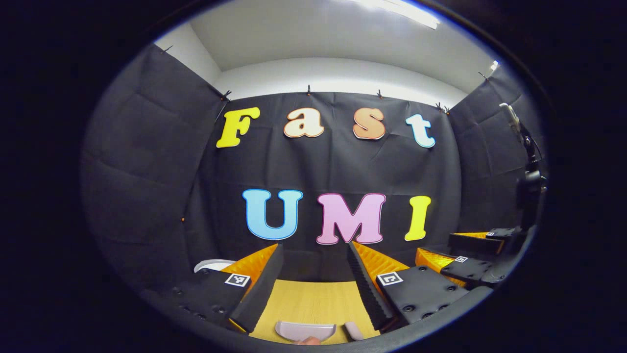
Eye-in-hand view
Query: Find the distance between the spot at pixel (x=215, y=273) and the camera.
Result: That's 6.1 centimetres.
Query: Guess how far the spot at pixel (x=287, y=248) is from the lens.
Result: I'd estimate 51.8 centimetres.
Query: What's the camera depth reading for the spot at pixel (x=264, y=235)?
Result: The spot at pixel (x=264, y=235) sits about 53.6 centimetres away.
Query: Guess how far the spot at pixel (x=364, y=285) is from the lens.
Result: Its depth is about 6.7 centimetres.
